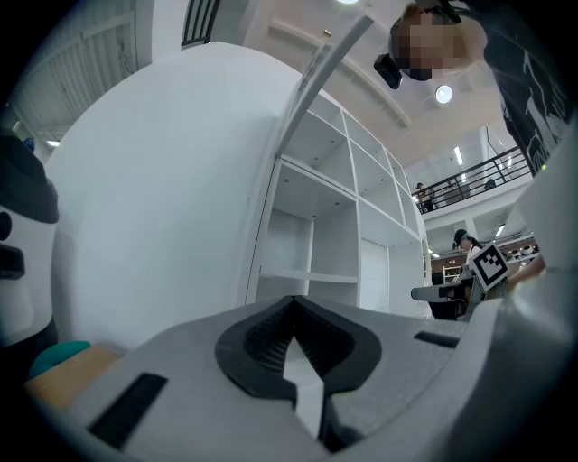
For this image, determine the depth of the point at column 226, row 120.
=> About 21.2 inches from the camera.
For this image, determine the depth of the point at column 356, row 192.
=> About 16.2 inches from the camera.
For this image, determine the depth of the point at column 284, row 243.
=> About 20.6 inches from the camera.
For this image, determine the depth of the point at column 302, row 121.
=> About 18.4 inches from the camera.
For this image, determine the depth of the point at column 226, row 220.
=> About 17.7 inches from the camera.
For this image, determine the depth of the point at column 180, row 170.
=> About 16.0 inches from the camera.
